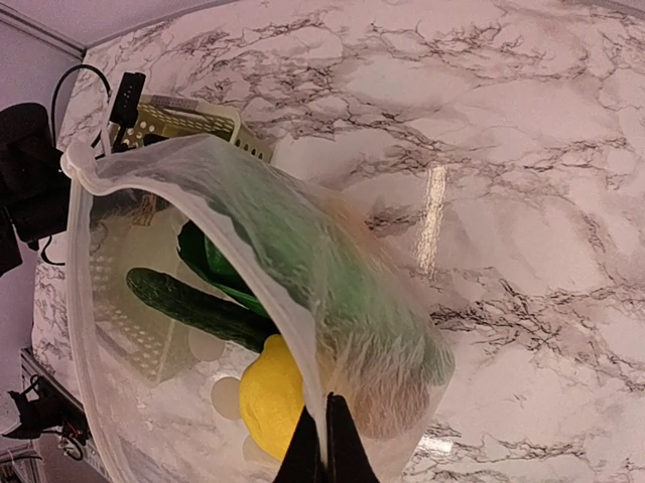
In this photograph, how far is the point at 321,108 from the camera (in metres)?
0.36

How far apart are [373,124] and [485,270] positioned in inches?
7.07

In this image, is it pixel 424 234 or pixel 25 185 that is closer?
pixel 25 185

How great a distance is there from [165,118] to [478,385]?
44.0 centimetres

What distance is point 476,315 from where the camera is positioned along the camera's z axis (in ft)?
0.94

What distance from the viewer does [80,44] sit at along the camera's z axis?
600 millimetres

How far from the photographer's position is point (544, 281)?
0.873 ft

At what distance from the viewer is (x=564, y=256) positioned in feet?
0.85

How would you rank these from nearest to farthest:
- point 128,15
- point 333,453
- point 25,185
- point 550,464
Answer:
point 333,453 → point 25,185 → point 550,464 → point 128,15

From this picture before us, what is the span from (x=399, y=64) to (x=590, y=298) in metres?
0.30

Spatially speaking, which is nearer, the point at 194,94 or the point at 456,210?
the point at 456,210

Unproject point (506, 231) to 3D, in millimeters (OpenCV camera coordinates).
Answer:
(174, -6, 283)

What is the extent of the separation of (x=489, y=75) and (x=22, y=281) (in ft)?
3.10

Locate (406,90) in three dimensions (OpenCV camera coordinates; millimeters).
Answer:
(95, -152, 326)

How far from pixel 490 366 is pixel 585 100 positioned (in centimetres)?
28.1

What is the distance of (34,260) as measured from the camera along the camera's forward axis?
2.036 ft

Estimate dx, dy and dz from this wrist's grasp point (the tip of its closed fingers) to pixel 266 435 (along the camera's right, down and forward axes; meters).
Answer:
(-0.029, 0.064, 0.089)

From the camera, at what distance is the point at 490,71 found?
0.968 ft

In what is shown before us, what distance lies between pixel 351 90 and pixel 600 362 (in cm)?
37.7

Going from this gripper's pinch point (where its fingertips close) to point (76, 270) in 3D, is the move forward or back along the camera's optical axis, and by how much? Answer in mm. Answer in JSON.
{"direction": "forward", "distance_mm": 37}

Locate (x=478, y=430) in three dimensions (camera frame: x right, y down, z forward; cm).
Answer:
(15.7, 18.4, 27.4)

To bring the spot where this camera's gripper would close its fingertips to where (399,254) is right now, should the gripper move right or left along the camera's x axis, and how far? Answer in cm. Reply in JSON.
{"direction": "right", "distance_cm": 7.9}

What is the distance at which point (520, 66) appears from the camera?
28.3 centimetres

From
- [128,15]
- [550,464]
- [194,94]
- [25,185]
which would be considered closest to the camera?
[25,185]

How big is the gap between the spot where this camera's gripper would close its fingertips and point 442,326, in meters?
0.24

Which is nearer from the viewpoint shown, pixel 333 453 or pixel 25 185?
pixel 333 453

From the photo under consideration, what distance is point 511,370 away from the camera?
0.884 ft
